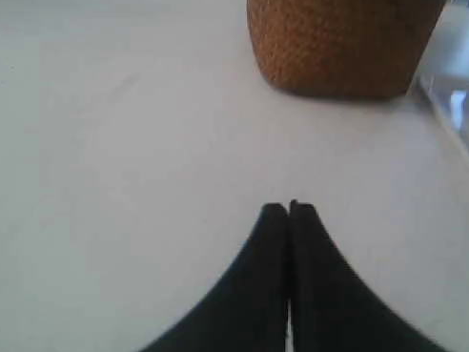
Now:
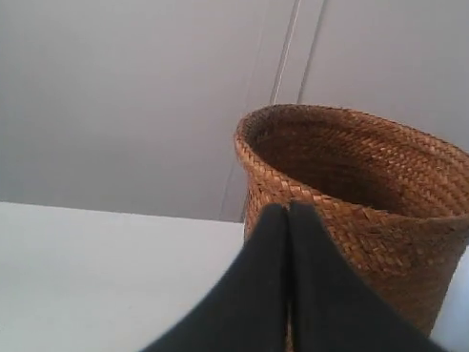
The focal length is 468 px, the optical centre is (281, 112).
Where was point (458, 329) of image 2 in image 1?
[456, 61]
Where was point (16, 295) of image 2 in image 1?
[20, 9]
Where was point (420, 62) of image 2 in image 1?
out of view
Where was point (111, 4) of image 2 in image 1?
out of view
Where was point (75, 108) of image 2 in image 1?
out of view
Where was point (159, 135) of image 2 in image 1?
out of view
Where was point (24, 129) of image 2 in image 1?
out of view
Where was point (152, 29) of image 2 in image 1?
out of view
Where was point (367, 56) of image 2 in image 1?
out of view
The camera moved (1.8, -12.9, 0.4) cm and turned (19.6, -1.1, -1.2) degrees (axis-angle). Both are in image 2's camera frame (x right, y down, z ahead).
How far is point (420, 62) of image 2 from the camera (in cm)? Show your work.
Same point in image 1: out of view, so can't triangulate
Estimated depth: about 104.0 cm
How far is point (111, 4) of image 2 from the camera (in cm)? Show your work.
Same point in image 1: out of view, so can't triangulate
Estimated depth: about 91.3 cm
